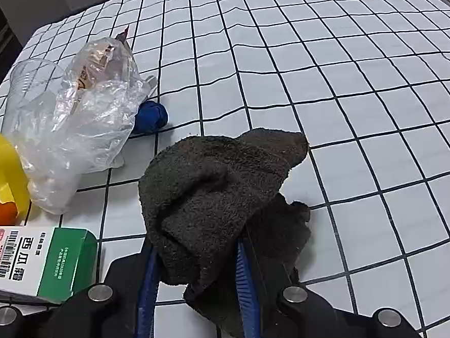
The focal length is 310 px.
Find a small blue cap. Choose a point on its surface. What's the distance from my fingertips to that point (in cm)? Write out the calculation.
Where the fingertips would meet: pixel (199, 248), depth ≈ 12.9 cm
Small blue cap: pixel (151, 117), depth ≈ 23.4 cm
Ahead = object depth − fingertip depth = 23.4 − 12.9 = 10.5 cm
Right of the fingertips ≈ -3.5 cm
Down from the fingertips ≈ -7.1 cm
Straight-line distance = √(ahead² + right² + down²) = √(10.5² + (-3.5)² + (-7.1)²) = 13.1 cm
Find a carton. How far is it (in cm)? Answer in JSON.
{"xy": [31, 264], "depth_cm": 17.6}
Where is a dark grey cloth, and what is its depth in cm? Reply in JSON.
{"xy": [220, 182], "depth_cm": 10.5}
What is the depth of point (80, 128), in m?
0.202
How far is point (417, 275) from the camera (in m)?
0.141
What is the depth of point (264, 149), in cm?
13.0
